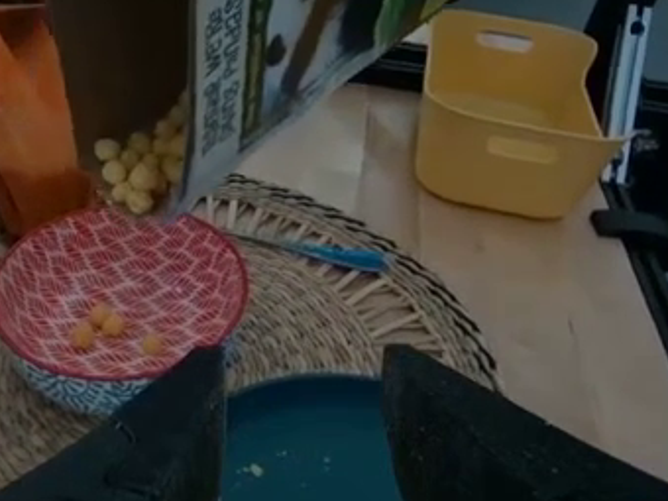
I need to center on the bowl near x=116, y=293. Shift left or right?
left
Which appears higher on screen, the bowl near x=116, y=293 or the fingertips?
the bowl near x=116, y=293
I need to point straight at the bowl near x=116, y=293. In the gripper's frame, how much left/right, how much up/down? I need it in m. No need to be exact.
0.08 m to the left, 0.07 m down
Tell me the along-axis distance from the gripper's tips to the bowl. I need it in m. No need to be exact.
roughly 0.21 m
